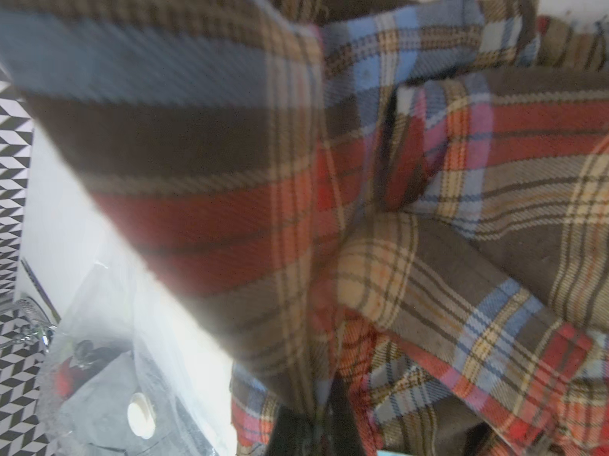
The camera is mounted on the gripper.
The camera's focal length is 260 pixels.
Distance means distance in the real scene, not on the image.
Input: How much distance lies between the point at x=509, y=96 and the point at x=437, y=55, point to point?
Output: About 2.8 centimetres
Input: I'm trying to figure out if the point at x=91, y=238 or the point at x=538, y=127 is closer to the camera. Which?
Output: The point at x=538, y=127
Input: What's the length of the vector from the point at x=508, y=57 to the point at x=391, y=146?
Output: About 5.3 centimetres
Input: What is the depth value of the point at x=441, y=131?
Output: About 9.3 centimetres
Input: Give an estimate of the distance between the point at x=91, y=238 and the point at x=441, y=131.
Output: About 38.6 centimetres
